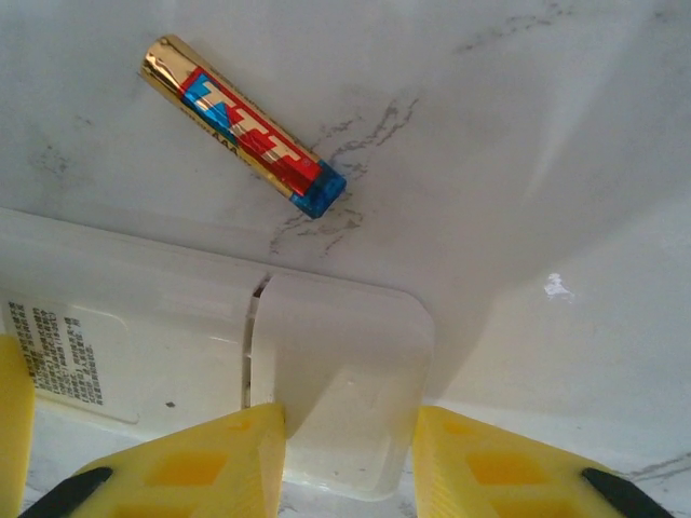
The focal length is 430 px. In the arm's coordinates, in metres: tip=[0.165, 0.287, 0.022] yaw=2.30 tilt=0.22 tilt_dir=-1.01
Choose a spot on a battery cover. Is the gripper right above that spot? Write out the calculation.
Battery cover: pixel (341, 367)
Spot straight below the gripper: (348, 426)
Error right in the image ≈ -0.002 m
Error up in the image ≈ 0.016 m
Image right, in the arm's axes = (cos(yaw), sin(yaw)) = (cos(2.30), sin(2.30)) = (-0.666, 0.746)
Image up, in the arm's axes = (-sin(yaw), cos(yaw)) = (-0.746, -0.666)
Move = error right × image right + error up × image up = -0.002 × (-0.666, 0.746) + 0.016 × (-0.746, -0.666) = (-0.011, -0.012) m
Target = tip + move = (0.165, 0.287) + (-0.011, -0.012) = (0.154, 0.275) m
Length of the move = √((-0.011)² + (-0.012)²) = 0.016 m
Lined up (within 0.02 m)? 0.016 < 0.02, so yes
